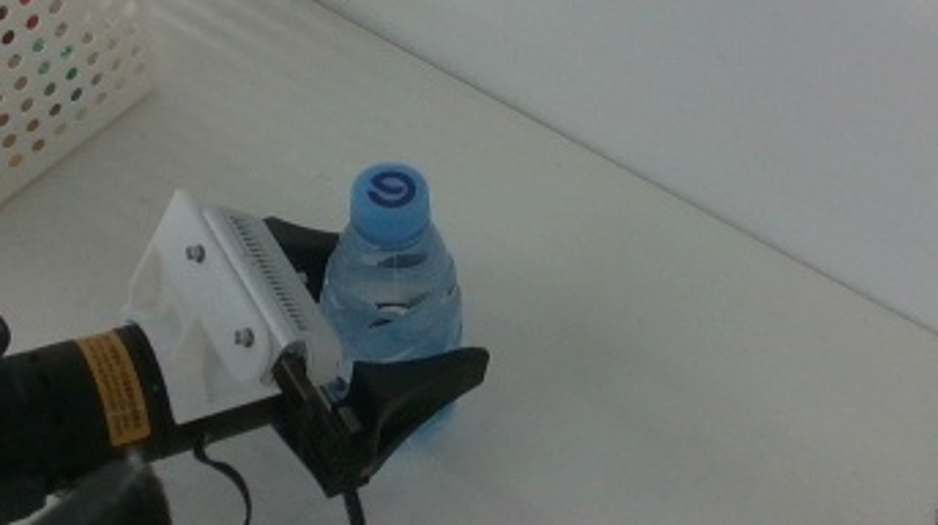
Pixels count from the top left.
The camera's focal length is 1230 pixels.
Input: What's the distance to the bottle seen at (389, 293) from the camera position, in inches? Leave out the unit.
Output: 20.2
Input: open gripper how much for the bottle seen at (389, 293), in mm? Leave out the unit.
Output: 54
